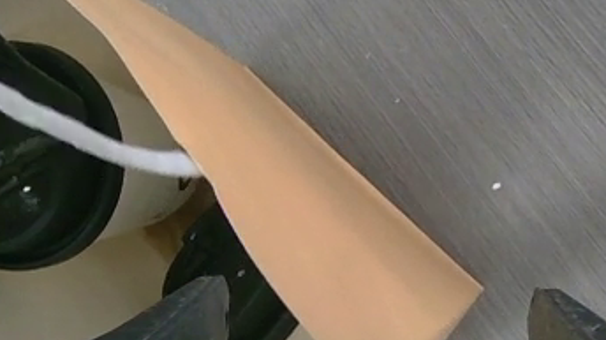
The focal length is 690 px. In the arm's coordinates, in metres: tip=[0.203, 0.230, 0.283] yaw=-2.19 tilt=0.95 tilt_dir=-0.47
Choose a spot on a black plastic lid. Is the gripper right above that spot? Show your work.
Black plastic lid: pixel (258, 319)
Going straight down, the gripper lands at: (475, 277)
Error right in the image ~ -0.084 m
Error up in the image ~ -0.017 m
Image right, in the arm's axes = (cos(yaw), sin(yaw)) = (cos(-2.19), sin(-2.19)) = (-0.580, -0.814)
Image up, in the arm's axes = (-sin(yaw), cos(yaw)) = (0.814, -0.580)
Move = error right * image right + error up * image up = -0.084 * (-0.580, -0.814) + (-0.017) * (0.814, -0.580) = (0.035, 0.078) m
New position = tip + move = (0.203, 0.230) + (0.035, 0.078) = (0.238, 0.308) m
Distance to move = sqrt(0.035**2 + 0.078**2) = 0.085 m
Lined up (within 0.02 m)? 0.085 >= 0.02, so no
